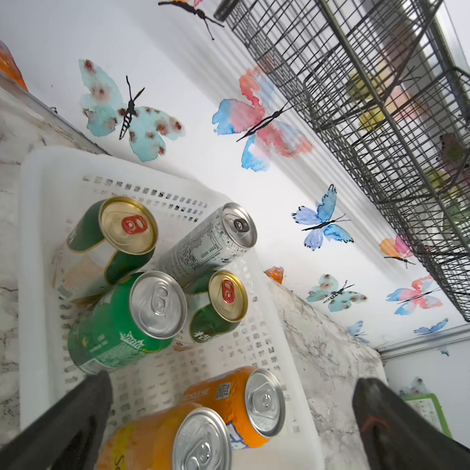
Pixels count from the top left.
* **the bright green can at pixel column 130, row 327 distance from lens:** 19.9 cm
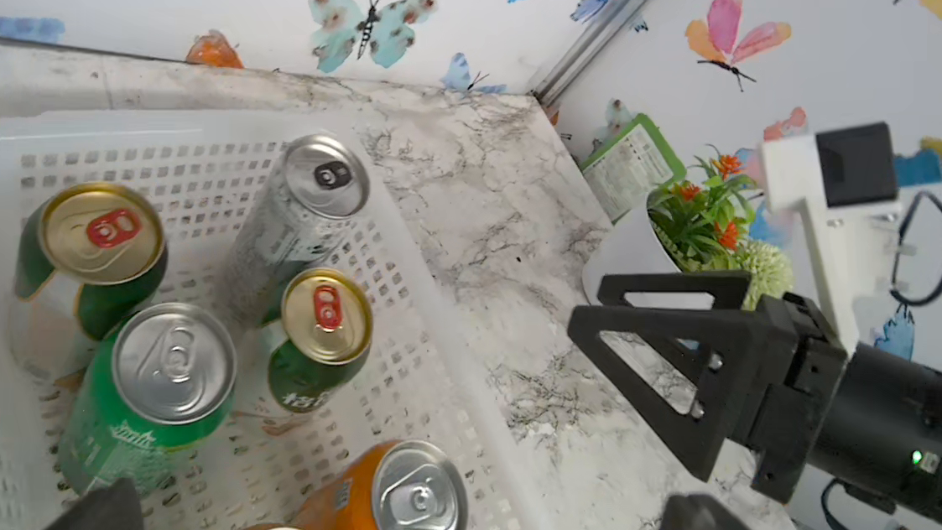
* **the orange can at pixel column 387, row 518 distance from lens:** 26.4 cm
